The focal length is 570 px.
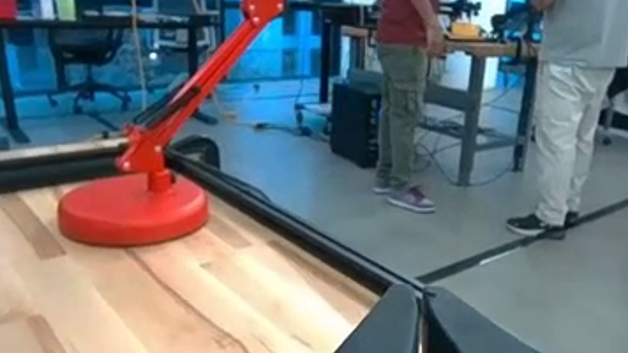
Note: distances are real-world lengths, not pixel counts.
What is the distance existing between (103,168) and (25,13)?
321.9cm

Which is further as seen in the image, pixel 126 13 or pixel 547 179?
pixel 126 13

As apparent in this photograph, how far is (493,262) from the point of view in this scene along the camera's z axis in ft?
7.164

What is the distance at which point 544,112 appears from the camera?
223.9 cm

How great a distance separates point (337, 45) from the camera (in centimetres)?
412.6

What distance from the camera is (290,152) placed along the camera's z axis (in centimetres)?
345.5

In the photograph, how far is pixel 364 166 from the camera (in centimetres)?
338.6

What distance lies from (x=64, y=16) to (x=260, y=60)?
141.4cm

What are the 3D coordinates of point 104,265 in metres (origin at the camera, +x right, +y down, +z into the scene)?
(-0.183, 0.080, 0.525)

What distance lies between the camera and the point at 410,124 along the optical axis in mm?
2784

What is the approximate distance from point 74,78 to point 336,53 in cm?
173.9

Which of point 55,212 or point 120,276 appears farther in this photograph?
point 55,212

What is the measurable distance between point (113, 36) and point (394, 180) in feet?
6.822

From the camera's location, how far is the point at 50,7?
11.554ft

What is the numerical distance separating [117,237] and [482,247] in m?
1.965

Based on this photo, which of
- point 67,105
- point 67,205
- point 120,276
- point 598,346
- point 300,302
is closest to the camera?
point 300,302

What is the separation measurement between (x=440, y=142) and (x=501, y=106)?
0.665 meters

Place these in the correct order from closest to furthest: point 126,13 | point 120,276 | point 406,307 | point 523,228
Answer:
point 406,307, point 120,276, point 523,228, point 126,13

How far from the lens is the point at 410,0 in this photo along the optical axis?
2.490 m

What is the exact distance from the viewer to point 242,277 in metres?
0.508

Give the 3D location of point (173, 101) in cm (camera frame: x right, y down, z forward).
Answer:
(-14.3, -7.6, 62.1)

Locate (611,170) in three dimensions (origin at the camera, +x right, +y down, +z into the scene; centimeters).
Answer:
(187.3, -4.5, 345.1)
